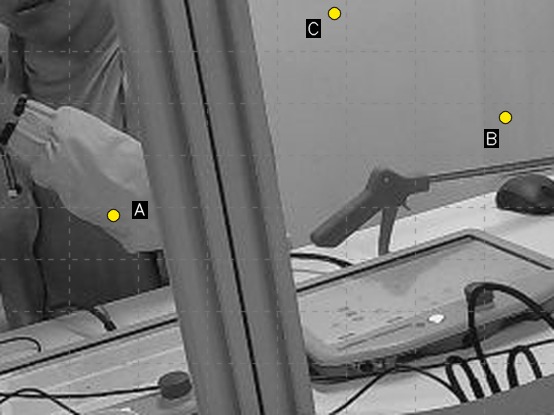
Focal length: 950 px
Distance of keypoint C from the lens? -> 2.652 m
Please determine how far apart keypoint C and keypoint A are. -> 1.647 m
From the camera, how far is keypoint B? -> 2.826 m
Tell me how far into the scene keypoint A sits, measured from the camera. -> 1.135 m
